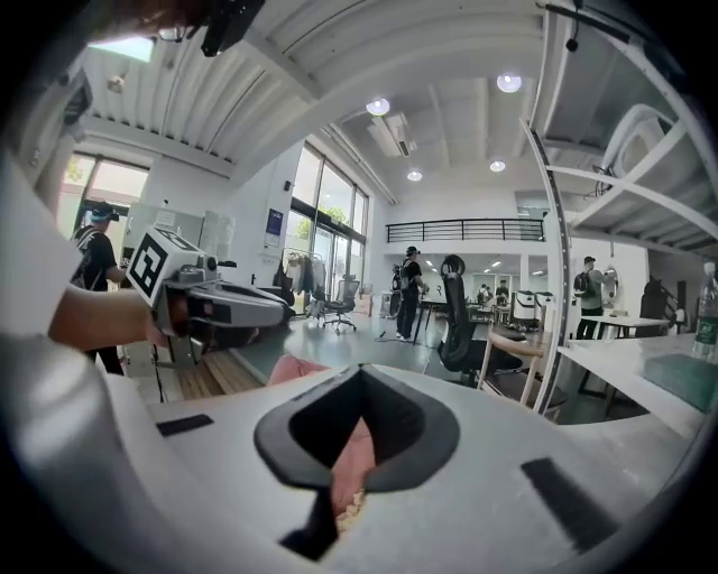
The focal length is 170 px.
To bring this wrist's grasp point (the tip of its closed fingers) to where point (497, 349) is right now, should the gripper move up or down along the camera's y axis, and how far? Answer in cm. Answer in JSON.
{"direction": "down", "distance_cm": 38.3}

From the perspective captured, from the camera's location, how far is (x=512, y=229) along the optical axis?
469.8cm

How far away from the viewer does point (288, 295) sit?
2.96 m

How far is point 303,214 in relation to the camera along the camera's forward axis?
3817 millimetres

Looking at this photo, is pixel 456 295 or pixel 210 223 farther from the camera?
pixel 210 223

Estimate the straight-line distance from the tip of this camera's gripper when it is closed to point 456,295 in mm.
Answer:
1160

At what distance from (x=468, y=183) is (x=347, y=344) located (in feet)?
23.17

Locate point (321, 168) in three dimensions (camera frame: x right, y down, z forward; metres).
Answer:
(-1.112, -3.151, 4.133)

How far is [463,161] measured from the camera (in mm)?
5179

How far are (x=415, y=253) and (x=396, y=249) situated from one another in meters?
4.17

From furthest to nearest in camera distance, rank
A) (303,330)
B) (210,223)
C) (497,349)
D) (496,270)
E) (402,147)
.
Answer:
1. (496,270)
2. (402,147)
3. (303,330)
4. (210,223)
5. (497,349)

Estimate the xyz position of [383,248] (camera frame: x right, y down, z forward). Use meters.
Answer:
(0.904, -1.397, 6.921)

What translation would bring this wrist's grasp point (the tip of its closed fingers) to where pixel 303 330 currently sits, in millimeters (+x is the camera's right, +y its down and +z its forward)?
(-1127, 895, 3041)

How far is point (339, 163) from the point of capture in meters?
4.54

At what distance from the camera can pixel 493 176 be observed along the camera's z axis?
191.11 inches

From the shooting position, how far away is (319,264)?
11.975ft

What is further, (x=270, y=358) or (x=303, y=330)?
(x=303, y=330)

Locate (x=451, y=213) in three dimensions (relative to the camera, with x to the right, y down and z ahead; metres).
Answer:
(3.449, -2.617, 5.778)

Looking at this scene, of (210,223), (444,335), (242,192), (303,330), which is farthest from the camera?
(303,330)

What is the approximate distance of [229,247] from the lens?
2.08m

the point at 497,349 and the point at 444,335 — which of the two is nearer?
the point at 497,349

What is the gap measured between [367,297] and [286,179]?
382.1cm

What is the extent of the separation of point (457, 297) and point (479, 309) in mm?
5261

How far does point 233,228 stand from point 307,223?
78.23 inches

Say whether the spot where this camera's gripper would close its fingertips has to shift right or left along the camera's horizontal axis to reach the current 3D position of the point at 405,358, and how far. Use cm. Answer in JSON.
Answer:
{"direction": "right", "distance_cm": 60.4}

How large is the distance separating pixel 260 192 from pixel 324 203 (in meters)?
2.12

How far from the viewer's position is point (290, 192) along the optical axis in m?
3.08
